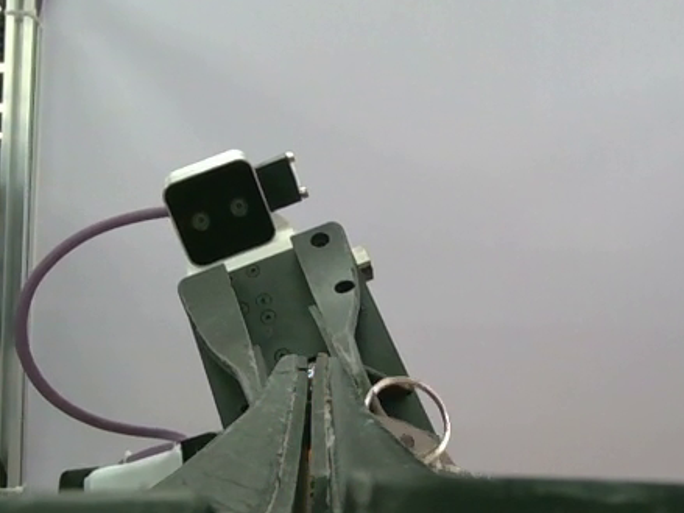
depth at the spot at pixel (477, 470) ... 76 cm
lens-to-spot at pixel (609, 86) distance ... 80 cm
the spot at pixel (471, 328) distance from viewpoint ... 78 cm
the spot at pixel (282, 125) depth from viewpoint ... 77 cm
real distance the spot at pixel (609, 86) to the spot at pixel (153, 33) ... 53 cm
